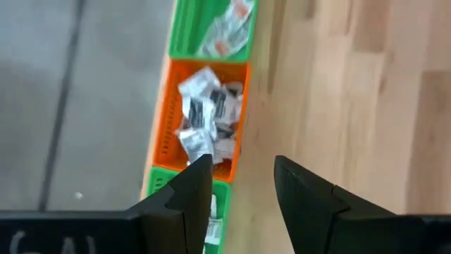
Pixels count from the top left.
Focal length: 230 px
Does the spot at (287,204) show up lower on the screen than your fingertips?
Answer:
Yes
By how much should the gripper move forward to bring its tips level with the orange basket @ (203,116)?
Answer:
16.9 centimetres
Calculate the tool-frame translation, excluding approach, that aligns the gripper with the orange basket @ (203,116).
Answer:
Left 3.9 centimetres; down 2.5 centimetres
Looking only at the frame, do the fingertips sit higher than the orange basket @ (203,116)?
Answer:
No
